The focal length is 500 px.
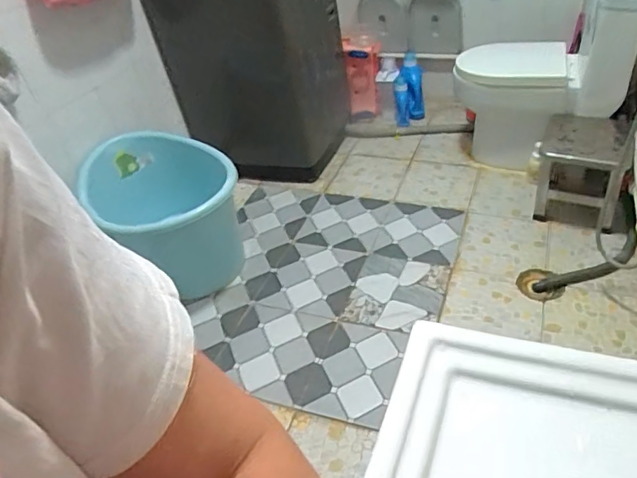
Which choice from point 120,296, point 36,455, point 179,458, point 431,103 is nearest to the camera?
point 36,455

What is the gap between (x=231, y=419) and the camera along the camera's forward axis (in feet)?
0.952

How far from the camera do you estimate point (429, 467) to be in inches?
17.36

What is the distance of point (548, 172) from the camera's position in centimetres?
195.9

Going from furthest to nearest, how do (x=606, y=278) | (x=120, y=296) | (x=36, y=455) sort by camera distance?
(x=606, y=278), (x=120, y=296), (x=36, y=455)

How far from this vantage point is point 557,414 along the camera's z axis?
449 mm

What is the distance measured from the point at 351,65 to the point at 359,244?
1.127 metres

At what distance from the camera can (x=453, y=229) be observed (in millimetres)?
1824

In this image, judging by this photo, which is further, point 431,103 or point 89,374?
point 431,103

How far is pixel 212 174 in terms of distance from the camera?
1.770 metres

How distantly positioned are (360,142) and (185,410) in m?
2.301

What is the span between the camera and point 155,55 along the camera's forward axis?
202.2cm

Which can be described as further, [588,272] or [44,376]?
[588,272]

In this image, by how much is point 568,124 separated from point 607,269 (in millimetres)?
597

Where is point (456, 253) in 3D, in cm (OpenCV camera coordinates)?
(50.7, 4.9, 174.7)

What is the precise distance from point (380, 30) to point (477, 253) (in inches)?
52.01

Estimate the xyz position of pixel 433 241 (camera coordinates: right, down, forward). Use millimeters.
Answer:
(431, 6, 1796)

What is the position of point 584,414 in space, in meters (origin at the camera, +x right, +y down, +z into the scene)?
(0.246, 0.162, 0.441)

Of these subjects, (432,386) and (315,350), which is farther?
(315,350)

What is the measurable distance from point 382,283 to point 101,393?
151.6 cm

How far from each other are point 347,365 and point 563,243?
0.883 m

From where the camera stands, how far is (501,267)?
1656 mm

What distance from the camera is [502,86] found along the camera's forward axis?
182.3 centimetres
